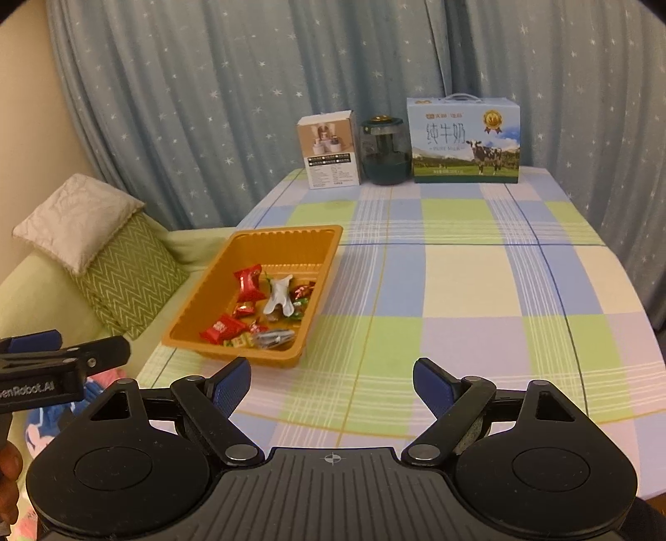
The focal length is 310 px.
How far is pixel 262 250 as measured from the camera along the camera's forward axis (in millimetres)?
562

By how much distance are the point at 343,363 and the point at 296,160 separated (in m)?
0.824

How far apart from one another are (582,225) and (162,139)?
1397 mm

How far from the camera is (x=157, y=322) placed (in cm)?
104.5

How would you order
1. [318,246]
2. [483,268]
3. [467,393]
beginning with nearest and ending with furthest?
[467,393] → [483,268] → [318,246]

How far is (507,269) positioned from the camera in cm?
45.0

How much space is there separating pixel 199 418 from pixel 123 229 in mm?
1221

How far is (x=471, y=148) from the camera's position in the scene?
633mm

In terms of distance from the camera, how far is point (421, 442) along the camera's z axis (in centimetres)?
6.1

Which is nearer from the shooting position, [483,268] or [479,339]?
[479,339]

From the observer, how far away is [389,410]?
0.327 metres

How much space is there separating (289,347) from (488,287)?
0.996 feet

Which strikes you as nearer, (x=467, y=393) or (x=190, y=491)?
(x=190, y=491)

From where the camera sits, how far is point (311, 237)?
0.528 meters

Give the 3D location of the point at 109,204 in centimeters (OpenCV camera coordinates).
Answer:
(-84.8, -31.8, 93.5)

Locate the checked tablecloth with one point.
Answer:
(466,283)

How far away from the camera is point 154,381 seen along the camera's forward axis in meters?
0.412

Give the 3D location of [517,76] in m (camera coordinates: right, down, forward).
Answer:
(0.523, -0.598, 0.612)
